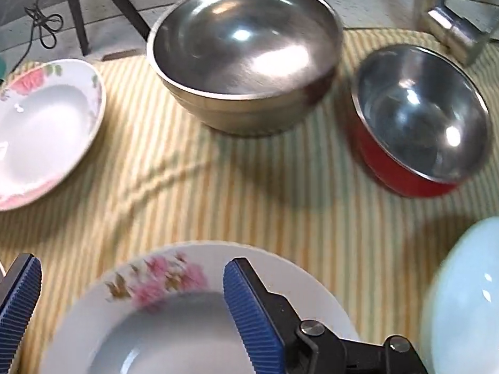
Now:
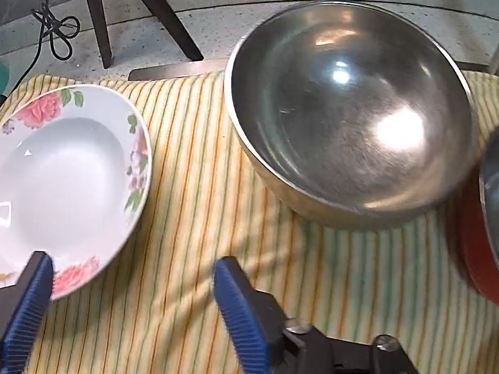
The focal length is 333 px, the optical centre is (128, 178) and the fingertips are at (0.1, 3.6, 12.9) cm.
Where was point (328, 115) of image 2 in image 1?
[233, 62]
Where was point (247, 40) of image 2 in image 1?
[167, 16]
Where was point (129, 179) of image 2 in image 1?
[90, 117]
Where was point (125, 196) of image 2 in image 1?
[87, 129]
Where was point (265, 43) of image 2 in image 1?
[180, 16]
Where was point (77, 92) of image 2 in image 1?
[57, 66]
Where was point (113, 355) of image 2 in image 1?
[75, 249]
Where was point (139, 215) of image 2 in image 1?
[94, 139]
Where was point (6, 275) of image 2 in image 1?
out of view
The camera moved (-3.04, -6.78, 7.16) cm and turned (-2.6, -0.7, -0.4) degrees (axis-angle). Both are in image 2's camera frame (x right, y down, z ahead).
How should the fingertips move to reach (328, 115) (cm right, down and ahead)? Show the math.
In image 1: (233, 62)
Lens distortion: too large to triangulate
Depth by eye ≈ 17.4 cm
Right of the camera ≈ 12.2 cm
Down from the camera ≈ -3.8 cm
From the fingertips = (right, down, depth) − fingertips = (12.2, -3.8, 17.4) − (0.1, 3.6, 12.9) = (12.1, -7.4, 4.5) cm
Is that point where the fingertips would close? no
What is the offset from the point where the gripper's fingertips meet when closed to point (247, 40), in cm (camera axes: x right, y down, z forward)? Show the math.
In image 1: (167, 16)
Lens distortion: too large to triangulate
Depth by eye ≈ 17.1 cm
Right of the camera ≈ 6.8 cm
Down from the camera ≈ -7.9 cm
From the fingertips = (right, down, depth) − fingertips = (6.8, -7.9, 17.1) − (0.1, 3.6, 12.9) = (6.7, -11.5, 4.2) cm
Is that point where the fingertips would close? no
